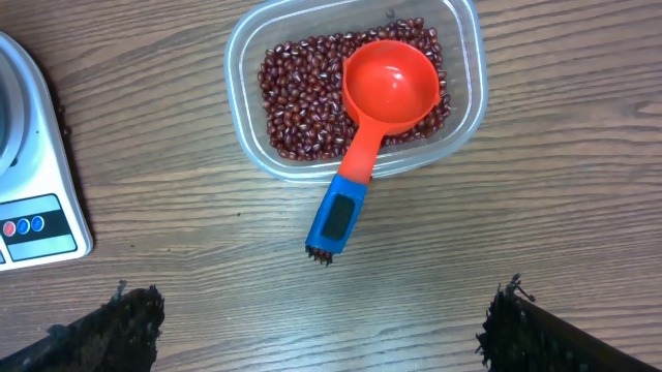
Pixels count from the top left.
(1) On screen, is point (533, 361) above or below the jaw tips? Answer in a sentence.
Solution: In the camera image, point (533, 361) is below the jaw tips.
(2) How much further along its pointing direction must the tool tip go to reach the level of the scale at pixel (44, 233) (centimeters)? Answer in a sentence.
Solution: Ignoring sideways offset, the scale at pixel (44, 233) is ahead of the fingertips along the gripper's pointing direction by 18.1 cm.
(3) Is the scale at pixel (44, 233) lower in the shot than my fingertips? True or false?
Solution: False.
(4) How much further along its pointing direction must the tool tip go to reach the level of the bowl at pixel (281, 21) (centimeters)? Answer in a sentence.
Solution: Ignoring sideways offset, the bowl at pixel (281, 21) is ahead of the fingertips along the gripper's pointing direction by 17.0 cm.
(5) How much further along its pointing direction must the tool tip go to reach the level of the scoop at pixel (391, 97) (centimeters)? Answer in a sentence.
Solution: Ignoring sideways offset, the scoop at pixel (391, 97) is ahead of the fingertips along the gripper's pointing direction by 17.1 cm.
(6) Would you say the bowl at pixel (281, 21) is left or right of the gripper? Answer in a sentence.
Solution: Relative to my fingers, the bowl at pixel (281, 21) is on my left.
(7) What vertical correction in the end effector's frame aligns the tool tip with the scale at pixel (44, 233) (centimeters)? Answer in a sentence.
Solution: In the end effector's frame, the vertical correction needed to align with the scale at pixel (44, 233) is 9.4 cm down.
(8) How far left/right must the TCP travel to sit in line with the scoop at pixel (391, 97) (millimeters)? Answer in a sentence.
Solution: For the fingers to line up with the scoop at pixel (391, 97), the hand should shift 44 mm to the right.
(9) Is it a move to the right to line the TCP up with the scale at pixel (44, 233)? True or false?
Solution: false
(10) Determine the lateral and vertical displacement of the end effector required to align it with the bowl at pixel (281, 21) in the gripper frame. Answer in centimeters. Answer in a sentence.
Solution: To center the bowl at pixel (281, 21) on the tool axis, the gripper moves 3.1 cm to the left and 7.7 cm up.
